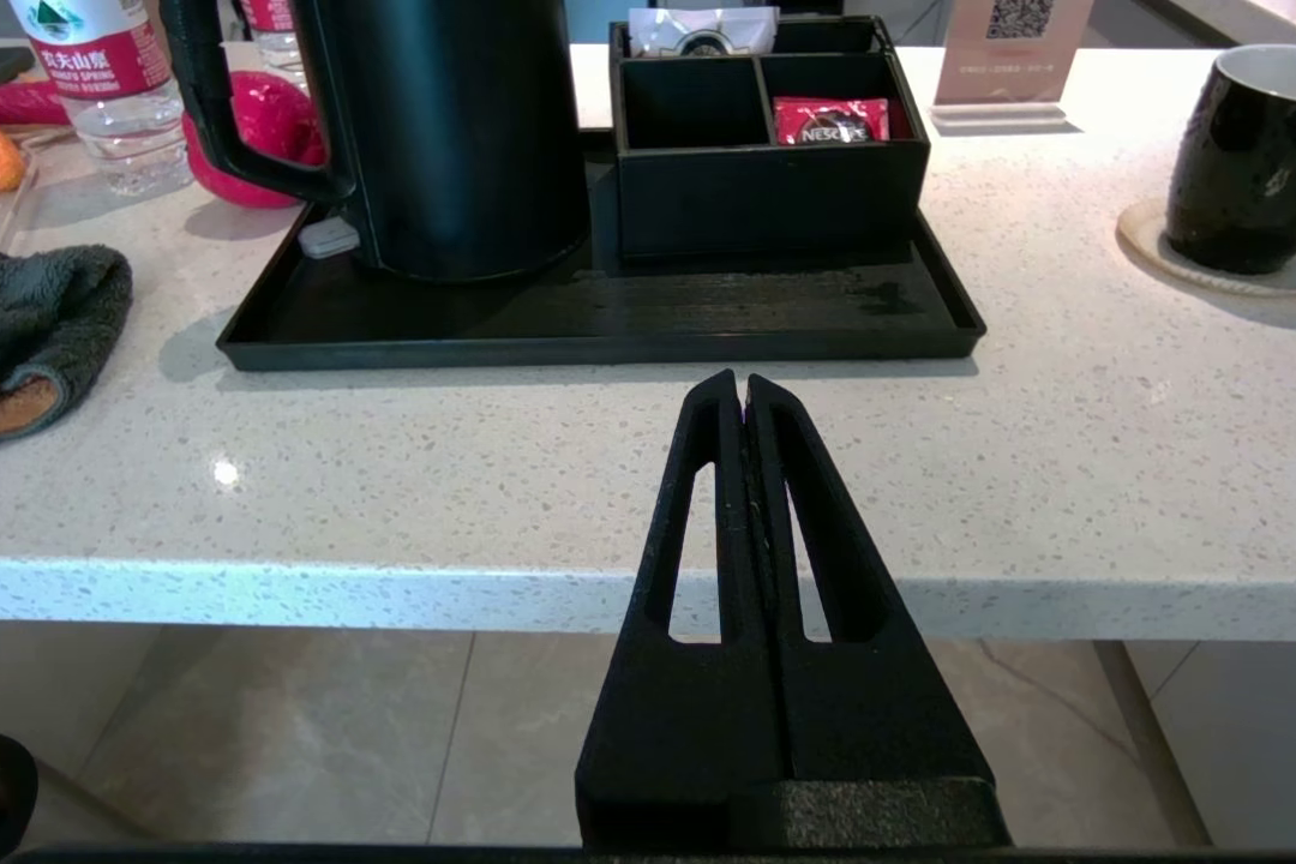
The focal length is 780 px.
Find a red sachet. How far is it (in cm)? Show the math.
Location: (814, 121)
Endpoints: (775, 121), (887, 121)
Apparent span = 887 - 775 = 112 px
Physical span ≈ 6.4 cm
Depth = focal length * physical span / apparent span = 780 * 6.4 / 112 = 44.6 cm
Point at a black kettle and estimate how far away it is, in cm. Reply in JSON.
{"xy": [436, 73], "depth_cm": 34.5}
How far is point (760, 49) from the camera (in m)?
0.456
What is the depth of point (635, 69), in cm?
44.0
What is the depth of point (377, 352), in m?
0.361
